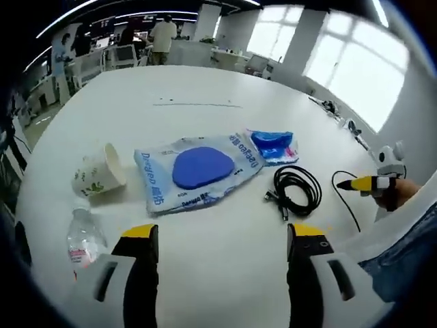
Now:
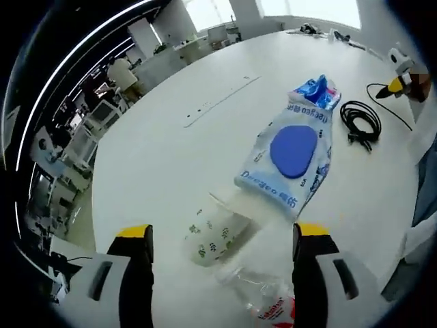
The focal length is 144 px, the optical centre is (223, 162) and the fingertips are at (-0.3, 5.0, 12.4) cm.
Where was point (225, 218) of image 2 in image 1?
[100, 161]
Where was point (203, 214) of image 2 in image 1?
[94, 151]
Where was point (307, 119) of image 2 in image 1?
[237, 155]
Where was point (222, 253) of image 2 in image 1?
[88, 190]
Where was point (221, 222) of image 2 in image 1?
[97, 162]
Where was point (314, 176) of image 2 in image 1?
[195, 197]
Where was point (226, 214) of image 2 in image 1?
[102, 160]
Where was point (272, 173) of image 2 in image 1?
[165, 170]
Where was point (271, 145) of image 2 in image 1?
[184, 152]
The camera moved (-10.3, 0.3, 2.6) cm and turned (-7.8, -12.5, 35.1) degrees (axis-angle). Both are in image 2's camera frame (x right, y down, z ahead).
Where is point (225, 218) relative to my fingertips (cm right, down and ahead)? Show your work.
Same point in image 1: (100, 161)
Lens distortion: too large to triangulate
Depth by eye ≈ 13.8 cm
Right of the camera ≈ 0.2 cm
Down from the camera ≈ 5.7 cm
Offset = (right, down, depth) - fingertips = (0.2, 5.7, 13.8) - (-0.3, 5.0, 12.4) = (0.5, 0.7, 1.4) cm
Between the fingers? maybe
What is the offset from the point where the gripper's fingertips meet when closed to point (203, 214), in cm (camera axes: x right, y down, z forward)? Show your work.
Same point in image 1: (94, 151)
Lens distortion: too large to triangulate
Depth by eye ≈ 14.9 cm
Right of the camera ≈ -2.2 cm
Down from the camera ≈ 5.8 cm
Offset = (right, down, depth) - fingertips = (-2.2, 5.8, 14.9) - (-0.3, 5.0, 12.4) = (-1.9, 0.8, 2.5) cm
Between the fingers? no
